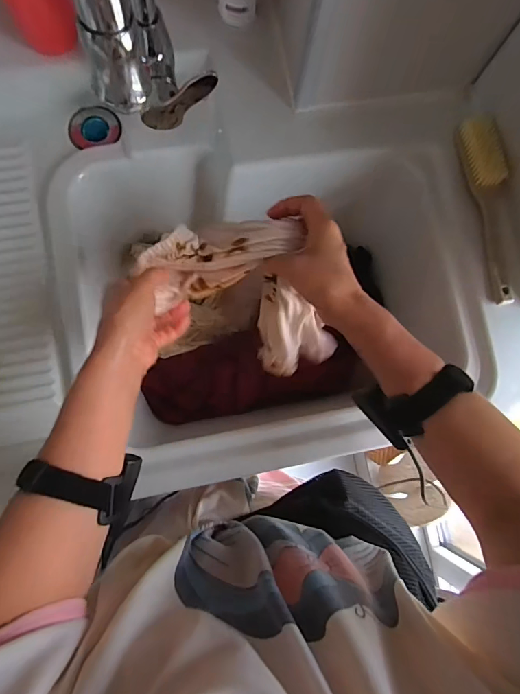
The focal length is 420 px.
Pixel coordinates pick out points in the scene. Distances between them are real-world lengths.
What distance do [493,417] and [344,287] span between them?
154 millimetres

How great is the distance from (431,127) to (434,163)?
43 mm

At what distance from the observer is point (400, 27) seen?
47.7 centimetres

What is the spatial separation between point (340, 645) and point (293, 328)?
339 mm

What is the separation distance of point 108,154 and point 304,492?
0.464m

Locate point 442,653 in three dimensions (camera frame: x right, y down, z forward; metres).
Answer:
(0.104, 0.176, 0.225)

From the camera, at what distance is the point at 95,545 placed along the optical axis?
30.0cm

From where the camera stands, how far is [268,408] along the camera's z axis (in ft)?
2.097

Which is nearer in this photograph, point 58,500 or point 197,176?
point 58,500

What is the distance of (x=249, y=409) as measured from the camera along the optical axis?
640 millimetres

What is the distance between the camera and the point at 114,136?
557 millimetres

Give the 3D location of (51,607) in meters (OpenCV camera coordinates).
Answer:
(-0.138, 0.174, 0.264)

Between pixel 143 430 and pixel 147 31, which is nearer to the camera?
pixel 147 31

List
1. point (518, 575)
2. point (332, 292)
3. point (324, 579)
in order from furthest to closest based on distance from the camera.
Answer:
point (332, 292), point (324, 579), point (518, 575)

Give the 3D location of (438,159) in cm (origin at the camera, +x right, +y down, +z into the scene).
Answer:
(22.0, -22.6, 52.9)

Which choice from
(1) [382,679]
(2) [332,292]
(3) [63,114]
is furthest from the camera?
(3) [63,114]

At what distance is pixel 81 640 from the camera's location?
24.8 cm

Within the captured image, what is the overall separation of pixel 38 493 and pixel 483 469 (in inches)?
12.69

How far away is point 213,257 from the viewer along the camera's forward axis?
40.7 centimetres

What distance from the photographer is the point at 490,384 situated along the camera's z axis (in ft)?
1.625

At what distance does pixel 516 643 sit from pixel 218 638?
0.168 m

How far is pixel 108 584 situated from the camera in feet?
1.110

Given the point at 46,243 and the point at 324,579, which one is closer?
the point at 324,579
